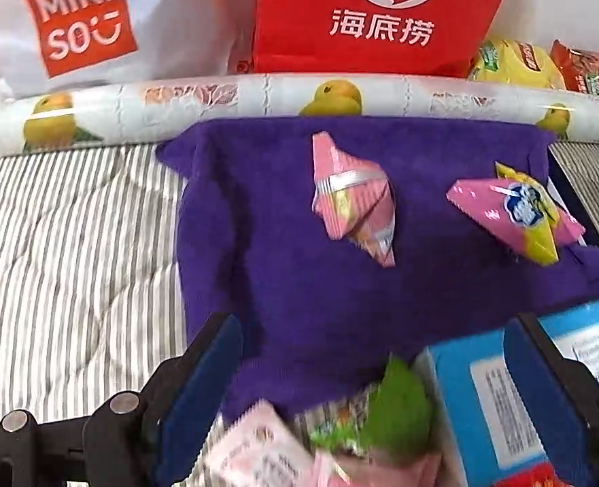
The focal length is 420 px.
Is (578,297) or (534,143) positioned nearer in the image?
(578,297)

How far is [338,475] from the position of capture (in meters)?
0.191

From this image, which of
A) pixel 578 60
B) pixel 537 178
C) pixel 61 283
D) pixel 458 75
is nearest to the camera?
pixel 61 283

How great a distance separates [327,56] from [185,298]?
253mm

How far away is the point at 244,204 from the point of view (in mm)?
316

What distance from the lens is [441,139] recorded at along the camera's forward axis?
14.04 inches

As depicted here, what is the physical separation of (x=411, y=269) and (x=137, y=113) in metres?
0.246

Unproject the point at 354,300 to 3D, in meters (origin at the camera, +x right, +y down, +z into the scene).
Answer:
(0.037, 0.040, 0.286)

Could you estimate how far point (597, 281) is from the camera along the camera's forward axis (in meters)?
0.286

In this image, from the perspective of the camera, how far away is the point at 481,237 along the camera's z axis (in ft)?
1.061

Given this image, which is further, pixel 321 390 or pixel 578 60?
pixel 578 60

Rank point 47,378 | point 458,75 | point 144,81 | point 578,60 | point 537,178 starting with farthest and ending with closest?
point 578,60
point 458,75
point 537,178
point 144,81
point 47,378

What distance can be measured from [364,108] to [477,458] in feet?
0.908

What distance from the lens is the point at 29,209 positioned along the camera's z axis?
0.988ft

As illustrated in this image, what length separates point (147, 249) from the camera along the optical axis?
0.972ft

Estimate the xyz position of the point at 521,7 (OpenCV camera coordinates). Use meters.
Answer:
(0.279, -0.308, 0.424)

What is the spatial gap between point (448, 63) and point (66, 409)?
44.0 centimetres

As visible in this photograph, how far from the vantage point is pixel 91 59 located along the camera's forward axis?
11.29 inches

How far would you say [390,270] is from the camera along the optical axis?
0.300 metres

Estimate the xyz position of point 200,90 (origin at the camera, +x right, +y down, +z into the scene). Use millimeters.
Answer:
(-82, -118, 311)

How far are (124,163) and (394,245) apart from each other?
0.238 m

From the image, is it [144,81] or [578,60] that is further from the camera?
[578,60]

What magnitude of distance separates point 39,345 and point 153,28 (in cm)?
24.6
